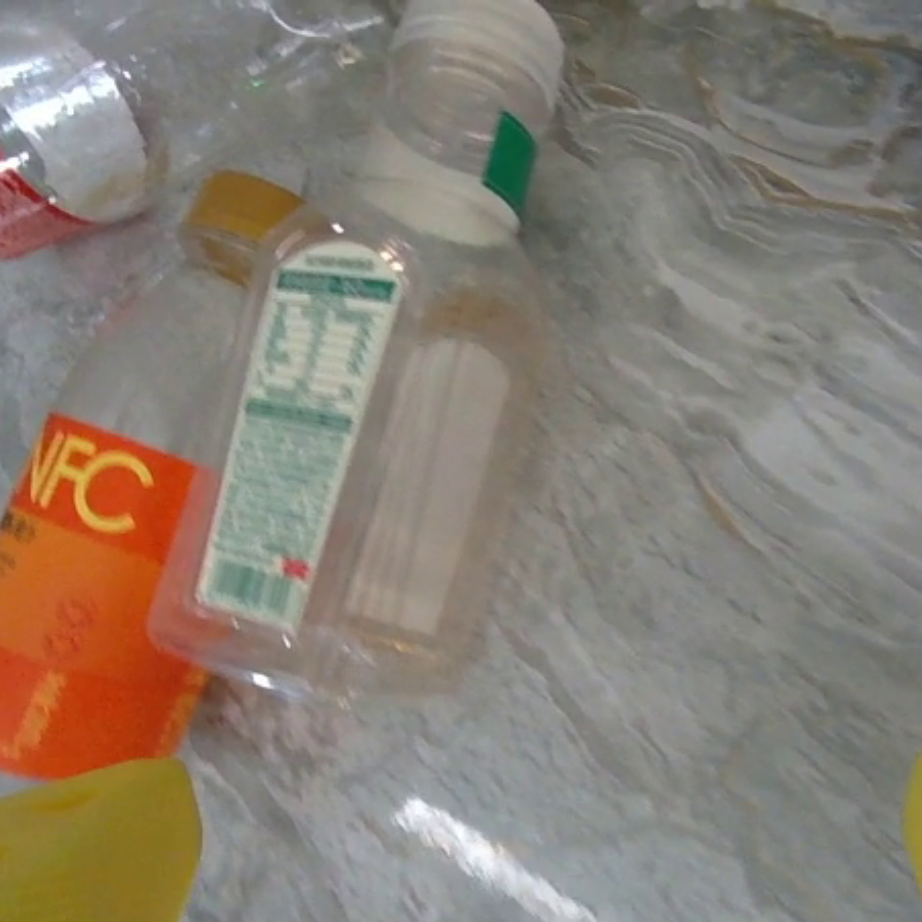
I need to move sideways to line up with the orange-labelled bottle @ (72, 593), and the move is 10.3 centimetres to the left.
The along-axis distance from the fingertips to the orange-labelled bottle @ (72, 593) works out to 7.7 centimetres.
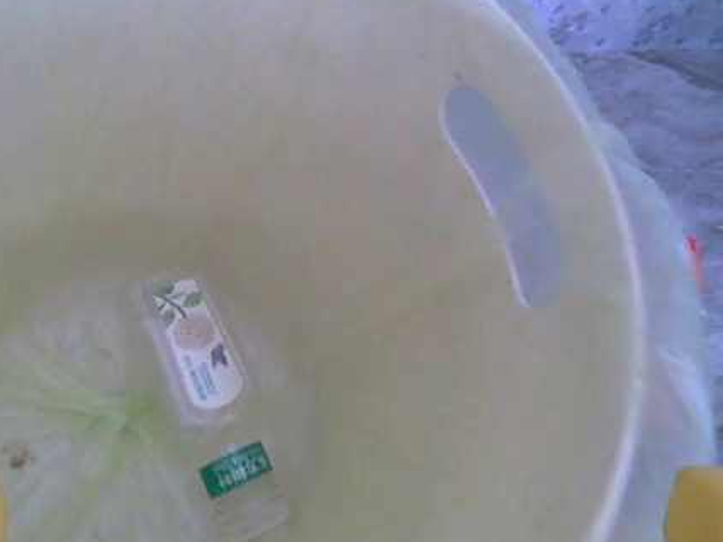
I need to move sideways to line up with the bin @ (418, 355), and the move is 3.8 centimetres to the right.
The along-axis distance from the fingertips to the bin @ (418, 355) works out to 17.6 centimetres.
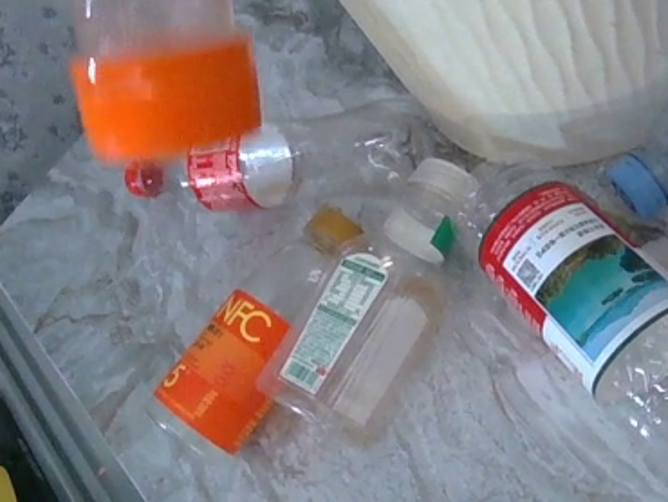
I need to move sideways to line up with the orange NFC bottle @ (221, 372), and the move is 7.4 centimetres to the left.
The along-axis distance from the fingertips to the orange NFC bottle @ (221, 372) works out to 24.2 centimetres.
